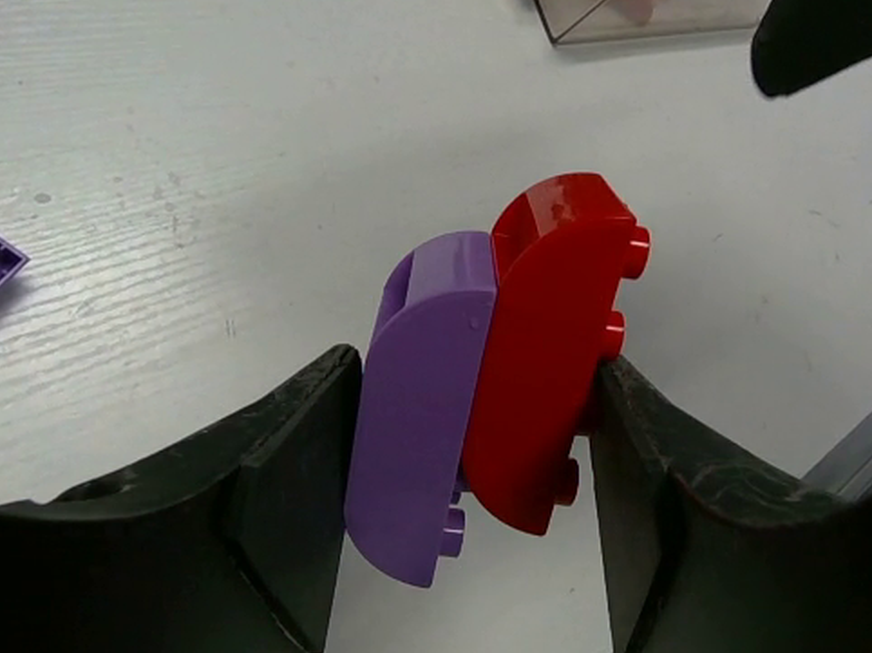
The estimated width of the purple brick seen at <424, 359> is 18 millimetres.
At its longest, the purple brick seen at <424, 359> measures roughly 64 millimetres.
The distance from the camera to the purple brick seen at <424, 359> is 118 millimetres.
